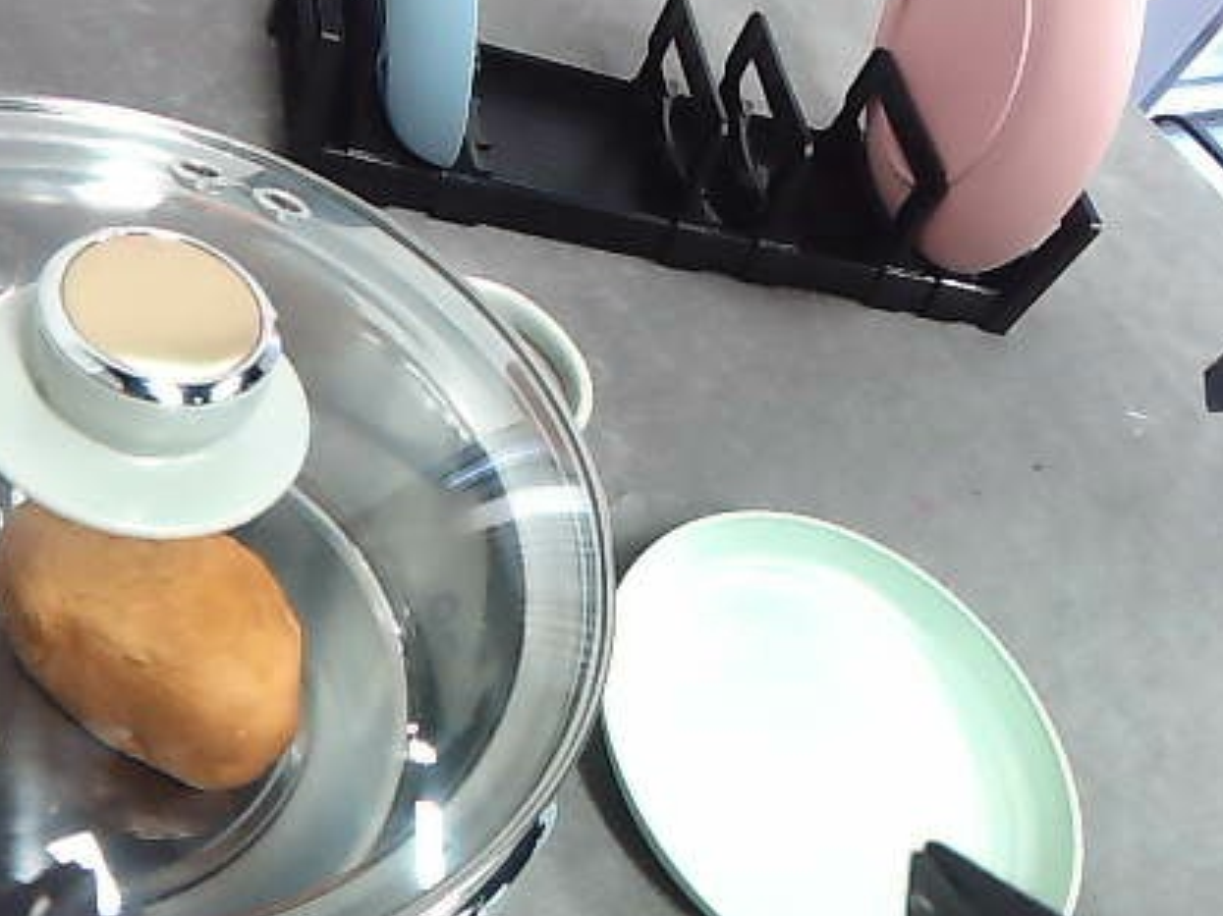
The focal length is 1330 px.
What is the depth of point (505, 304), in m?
0.413
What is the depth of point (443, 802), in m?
0.309
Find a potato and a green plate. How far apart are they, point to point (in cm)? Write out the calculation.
Potato: pixel (163, 640), depth ≈ 33.0 cm
Green plate: pixel (817, 714), depth ≈ 54.0 cm
Offset across the image ≈ 21.2 cm
Depth offset = 54.0 - 33.0 = 21.0 cm
Straight-line distance = √(offset across the image² + depth offset²) = √(21.2² + 21.0²) = 29.8 cm
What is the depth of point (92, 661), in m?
0.334
